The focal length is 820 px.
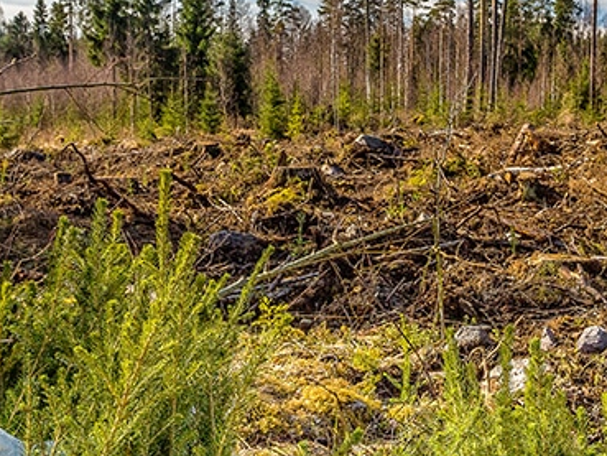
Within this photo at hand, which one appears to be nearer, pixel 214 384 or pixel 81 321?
pixel 214 384

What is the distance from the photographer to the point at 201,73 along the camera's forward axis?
1064 inches

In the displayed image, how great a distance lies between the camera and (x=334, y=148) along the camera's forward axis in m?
12.1

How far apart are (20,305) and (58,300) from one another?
0.42 metres

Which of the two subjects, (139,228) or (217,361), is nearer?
(217,361)

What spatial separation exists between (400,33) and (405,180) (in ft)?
106

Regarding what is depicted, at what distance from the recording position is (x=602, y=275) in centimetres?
602

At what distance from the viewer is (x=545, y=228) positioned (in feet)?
24.0

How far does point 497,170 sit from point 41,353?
8209 millimetres

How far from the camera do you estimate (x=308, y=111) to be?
18930mm

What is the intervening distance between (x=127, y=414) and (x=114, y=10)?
35755 millimetres

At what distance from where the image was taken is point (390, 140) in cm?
1220

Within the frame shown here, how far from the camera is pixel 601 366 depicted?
15.0 feet

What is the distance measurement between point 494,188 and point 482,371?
4483mm

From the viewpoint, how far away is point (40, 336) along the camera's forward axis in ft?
8.67

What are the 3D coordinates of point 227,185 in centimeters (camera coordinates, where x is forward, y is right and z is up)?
(958, -73, 48)

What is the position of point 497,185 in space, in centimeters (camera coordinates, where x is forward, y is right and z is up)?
(894, 216, 48)

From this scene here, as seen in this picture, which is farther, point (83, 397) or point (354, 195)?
point (354, 195)

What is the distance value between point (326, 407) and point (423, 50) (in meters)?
45.4

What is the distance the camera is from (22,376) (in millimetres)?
2703

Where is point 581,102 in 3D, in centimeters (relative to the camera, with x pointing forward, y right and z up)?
(2084, 738, 336)

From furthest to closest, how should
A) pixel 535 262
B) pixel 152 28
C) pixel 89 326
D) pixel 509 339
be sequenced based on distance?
pixel 152 28, pixel 535 262, pixel 89 326, pixel 509 339

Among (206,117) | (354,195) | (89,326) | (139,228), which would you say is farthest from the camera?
(206,117)
